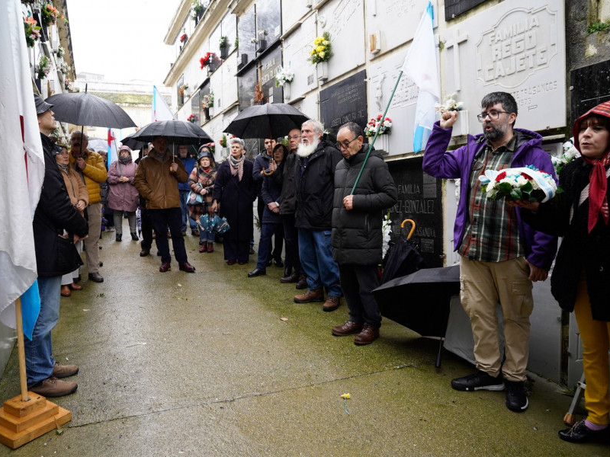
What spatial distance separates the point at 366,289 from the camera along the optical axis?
416cm

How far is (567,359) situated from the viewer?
11.0 ft

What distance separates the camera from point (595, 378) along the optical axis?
264 cm

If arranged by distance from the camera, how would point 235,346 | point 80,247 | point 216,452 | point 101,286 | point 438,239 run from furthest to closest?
point 80,247, point 101,286, point 438,239, point 235,346, point 216,452

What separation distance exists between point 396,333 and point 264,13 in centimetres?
782

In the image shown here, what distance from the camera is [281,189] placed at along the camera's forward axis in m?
6.43

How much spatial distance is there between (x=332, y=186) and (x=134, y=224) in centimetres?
594

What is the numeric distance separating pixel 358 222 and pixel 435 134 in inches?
41.4

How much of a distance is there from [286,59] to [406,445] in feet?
24.6

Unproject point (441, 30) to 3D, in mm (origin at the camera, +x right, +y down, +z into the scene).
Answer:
(1349, -1965, 4657)

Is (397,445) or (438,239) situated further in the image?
(438,239)

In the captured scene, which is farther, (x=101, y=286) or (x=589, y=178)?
(x=101, y=286)

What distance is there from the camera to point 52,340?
4176 mm

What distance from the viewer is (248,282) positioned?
643cm

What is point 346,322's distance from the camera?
173 inches

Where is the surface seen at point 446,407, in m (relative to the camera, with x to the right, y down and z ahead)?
(0.91, 1.16, 3.04)

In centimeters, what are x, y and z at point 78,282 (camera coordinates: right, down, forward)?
(-302, 73, 609)

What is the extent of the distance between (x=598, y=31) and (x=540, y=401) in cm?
250

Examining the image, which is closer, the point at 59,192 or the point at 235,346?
the point at 59,192

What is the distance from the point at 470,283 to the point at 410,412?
38.3 inches

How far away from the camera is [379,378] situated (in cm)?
345

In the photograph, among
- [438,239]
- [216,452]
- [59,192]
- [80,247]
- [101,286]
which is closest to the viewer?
[216,452]

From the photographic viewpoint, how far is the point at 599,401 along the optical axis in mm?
2618
